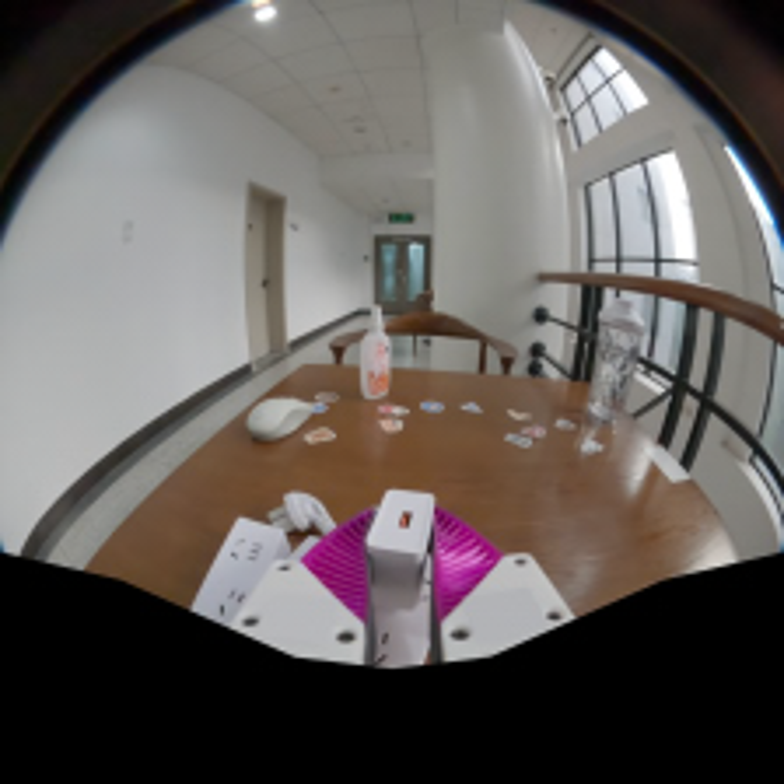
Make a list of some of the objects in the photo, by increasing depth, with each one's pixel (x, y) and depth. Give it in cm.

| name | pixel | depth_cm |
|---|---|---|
| white card | [250, 551] | 17.4 |
| small sticker | [589, 446] | 36.4 |
| clear plastic bottle | [621, 330] | 36.9 |
| white computer mouse | [274, 418] | 37.7 |
| small sticker | [323, 435] | 39.5 |
| clear plastic bottle | [376, 355] | 48.1 |
| wooden chair | [414, 323] | 120.2 |

